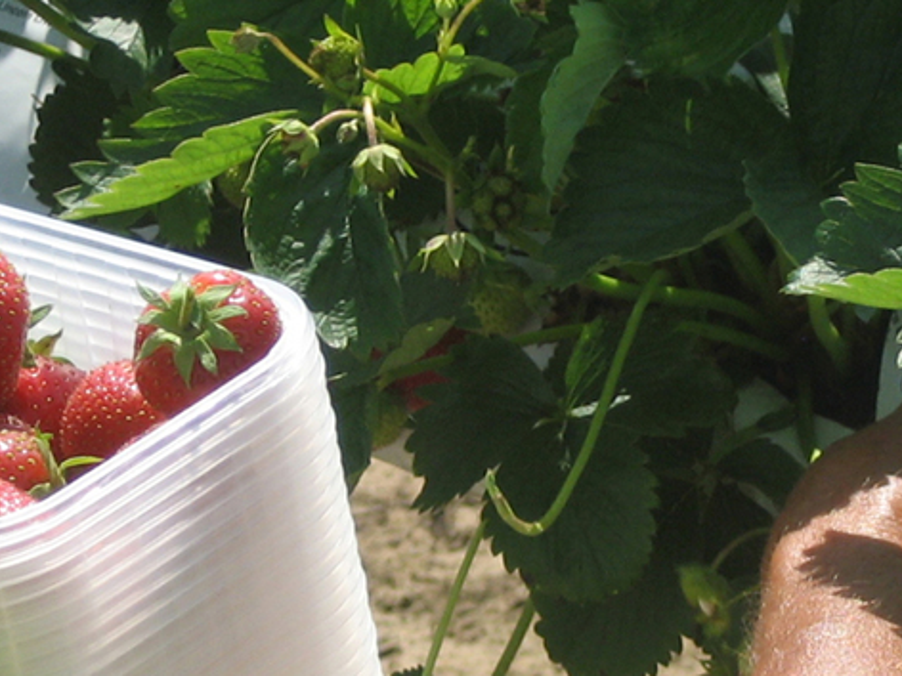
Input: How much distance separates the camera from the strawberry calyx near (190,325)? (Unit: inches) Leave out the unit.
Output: 22.8
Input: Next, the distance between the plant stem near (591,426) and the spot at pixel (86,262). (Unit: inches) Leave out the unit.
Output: 5.1
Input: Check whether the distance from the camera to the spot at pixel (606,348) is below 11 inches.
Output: No
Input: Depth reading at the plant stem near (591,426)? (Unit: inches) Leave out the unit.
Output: 25.7
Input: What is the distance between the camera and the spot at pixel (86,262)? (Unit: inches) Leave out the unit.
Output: 25.1
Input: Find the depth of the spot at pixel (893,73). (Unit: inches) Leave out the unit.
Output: 24.3
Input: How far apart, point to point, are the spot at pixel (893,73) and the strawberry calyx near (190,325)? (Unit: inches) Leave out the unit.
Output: 7.0
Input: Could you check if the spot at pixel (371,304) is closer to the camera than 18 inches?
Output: No
